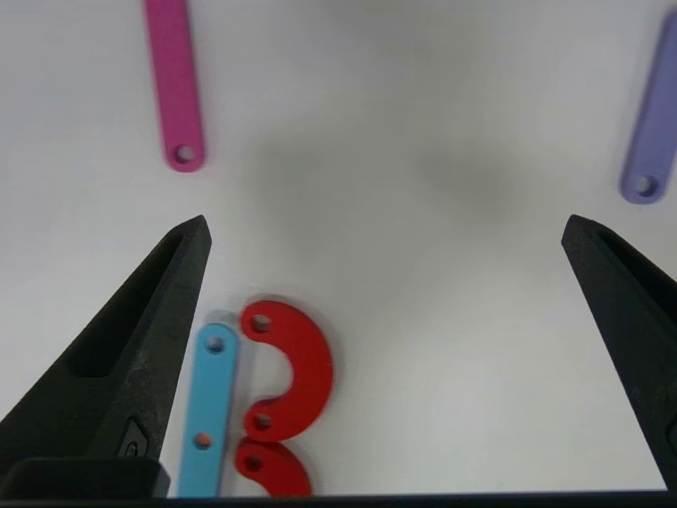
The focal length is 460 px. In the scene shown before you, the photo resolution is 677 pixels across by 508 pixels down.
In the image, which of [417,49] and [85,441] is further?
[417,49]

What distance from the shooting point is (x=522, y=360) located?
0.732 ft

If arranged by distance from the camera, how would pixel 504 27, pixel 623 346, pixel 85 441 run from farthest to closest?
pixel 504 27 > pixel 623 346 > pixel 85 441

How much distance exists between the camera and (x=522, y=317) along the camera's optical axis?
0.221 meters

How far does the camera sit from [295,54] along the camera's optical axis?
21.7cm

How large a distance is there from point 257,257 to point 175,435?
4.14 inches

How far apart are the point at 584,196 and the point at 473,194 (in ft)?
0.174

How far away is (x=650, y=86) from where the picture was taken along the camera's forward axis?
0.198 m

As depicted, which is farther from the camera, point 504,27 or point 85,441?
point 504,27

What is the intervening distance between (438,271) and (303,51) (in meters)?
0.124

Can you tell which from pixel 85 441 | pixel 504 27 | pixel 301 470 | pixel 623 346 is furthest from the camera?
pixel 301 470

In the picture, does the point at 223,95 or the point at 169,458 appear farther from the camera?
the point at 169,458

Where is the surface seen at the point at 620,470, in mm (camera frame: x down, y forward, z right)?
(110, 225, 143)

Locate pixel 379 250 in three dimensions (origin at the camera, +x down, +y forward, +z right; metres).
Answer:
(-0.002, 0.223, 0.020)

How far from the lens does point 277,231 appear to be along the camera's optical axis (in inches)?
8.93

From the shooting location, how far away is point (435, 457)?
0.762 ft

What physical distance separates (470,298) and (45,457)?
0.191m

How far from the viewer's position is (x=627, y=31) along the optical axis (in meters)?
0.202

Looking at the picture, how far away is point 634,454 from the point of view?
0.223 metres

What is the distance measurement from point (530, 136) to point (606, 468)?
6.75 inches

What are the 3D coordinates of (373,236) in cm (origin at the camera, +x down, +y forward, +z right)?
(-0.9, 22.3, 1.7)

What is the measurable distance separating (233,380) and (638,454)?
208 mm

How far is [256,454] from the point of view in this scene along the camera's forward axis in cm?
23.2
